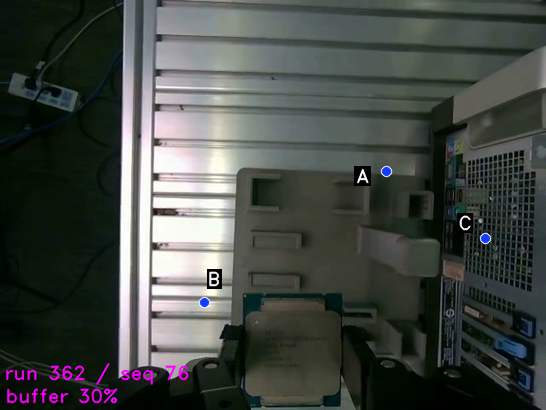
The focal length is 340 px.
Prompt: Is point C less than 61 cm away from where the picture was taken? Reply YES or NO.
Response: YES

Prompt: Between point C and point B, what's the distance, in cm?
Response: 29.9

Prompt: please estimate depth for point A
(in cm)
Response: 39.2

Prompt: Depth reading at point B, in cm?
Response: 39.0

